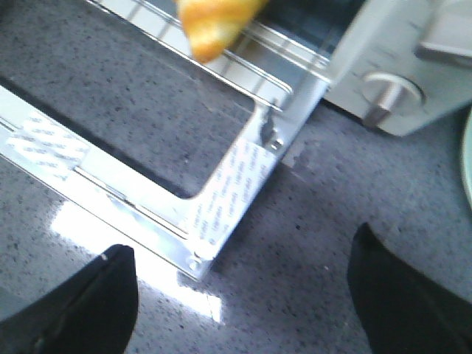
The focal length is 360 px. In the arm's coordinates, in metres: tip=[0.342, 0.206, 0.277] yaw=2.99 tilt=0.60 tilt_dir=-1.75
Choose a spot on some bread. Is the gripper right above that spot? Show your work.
Bread: at (212, 22)
Where the gripper would land: (239, 262)
Error right in the image ≈ -0.012 m
Error up in the image ≈ 0.127 m
Image right, in the arm's axes = (cos(yaw), sin(yaw)) = (cos(2.99), sin(2.99)) = (-0.989, 0.151)
Image up, in the arm's axes = (-sin(yaw), cos(yaw)) = (-0.151, -0.989)
Move = error right × image right + error up × image up = -0.012 × (-0.989, 0.151) + 0.127 × (-0.151, -0.989) = (-0.007, -0.127) m
Goal = tip + move = (0.342, 0.206) + (-0.007, -0.127) = (0.335, 0.079) m
Distance to move = √((-0.007)² + (-0.127)²) = 0.127 m
Lined up (within 0.02 m)? 0.127 ≥ 0.02, so no
